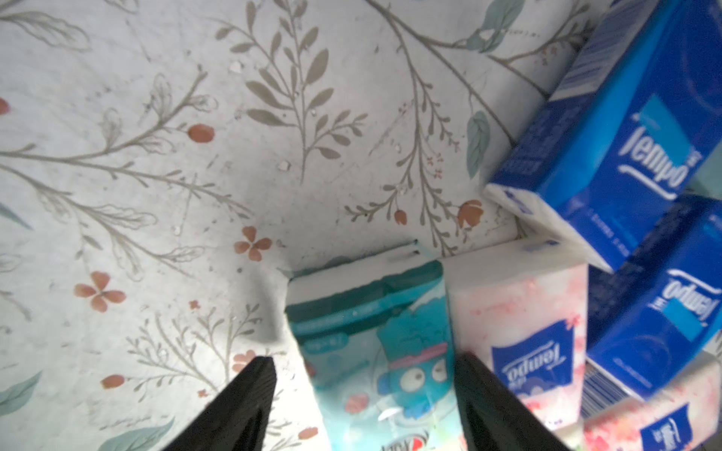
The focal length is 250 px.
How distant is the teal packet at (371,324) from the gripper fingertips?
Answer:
1.1 inches.
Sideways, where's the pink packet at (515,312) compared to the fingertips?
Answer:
2.1 inches to the right.
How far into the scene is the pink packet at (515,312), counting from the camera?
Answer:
3.4 inches.
